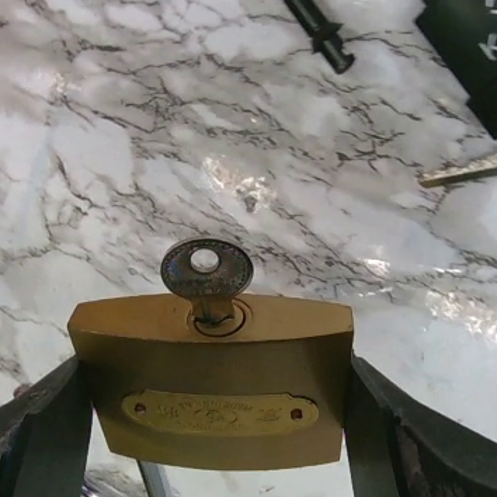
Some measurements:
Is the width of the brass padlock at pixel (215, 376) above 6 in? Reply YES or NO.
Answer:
NO
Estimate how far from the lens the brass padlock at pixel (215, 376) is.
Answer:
5.0 in
